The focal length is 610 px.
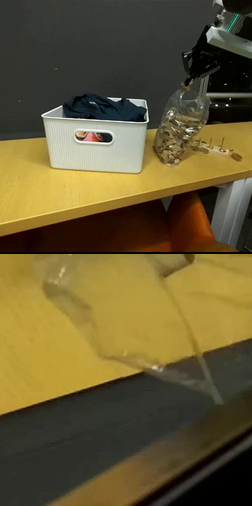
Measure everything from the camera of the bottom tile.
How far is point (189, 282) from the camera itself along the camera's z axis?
0.468 metres

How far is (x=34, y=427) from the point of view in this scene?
61.2 centimetres

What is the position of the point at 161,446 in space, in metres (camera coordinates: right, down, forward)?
(0.007, 0.012, 0.113)

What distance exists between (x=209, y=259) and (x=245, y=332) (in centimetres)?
9.2

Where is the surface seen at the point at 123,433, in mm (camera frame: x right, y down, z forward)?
(0, 50, 604)

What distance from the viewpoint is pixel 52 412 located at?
1.977 ft

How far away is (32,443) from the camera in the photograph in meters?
0.616

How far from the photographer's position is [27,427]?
612mm

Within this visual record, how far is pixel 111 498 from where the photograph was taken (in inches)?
3.94

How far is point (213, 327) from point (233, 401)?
15.25 inches

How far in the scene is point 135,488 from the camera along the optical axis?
0.335 feet

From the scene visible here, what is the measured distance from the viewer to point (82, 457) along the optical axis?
604 mm

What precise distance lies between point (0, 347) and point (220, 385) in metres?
0.191

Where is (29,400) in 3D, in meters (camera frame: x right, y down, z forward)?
(-0.080, 0.016, 0.562)

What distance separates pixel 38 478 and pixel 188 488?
0.511 m

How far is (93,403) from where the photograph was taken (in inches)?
23.27
